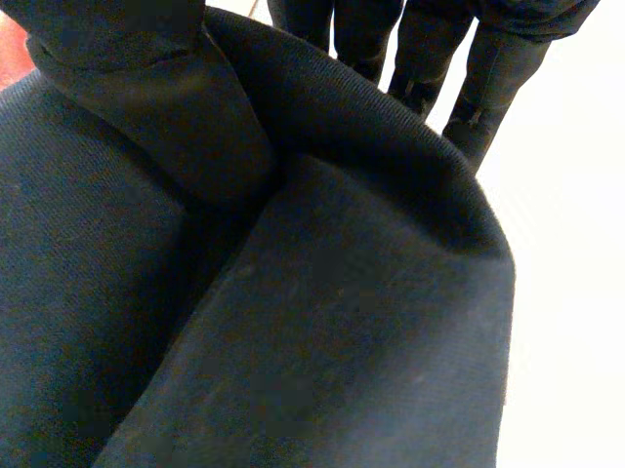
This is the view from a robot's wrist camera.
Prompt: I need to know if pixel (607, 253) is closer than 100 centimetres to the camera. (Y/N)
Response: Y.

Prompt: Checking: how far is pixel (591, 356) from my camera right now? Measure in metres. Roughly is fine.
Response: Roughly 0.55 metres.

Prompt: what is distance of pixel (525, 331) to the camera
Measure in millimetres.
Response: Roughly 598 millimetres.

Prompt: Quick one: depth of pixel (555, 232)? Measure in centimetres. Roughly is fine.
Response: Roughly 58 centimetres.

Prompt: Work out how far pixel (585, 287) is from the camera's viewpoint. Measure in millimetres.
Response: Roughly 557 millimetres.

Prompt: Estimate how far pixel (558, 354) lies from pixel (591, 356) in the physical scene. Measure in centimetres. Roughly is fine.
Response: Roughly 4 centimetres.

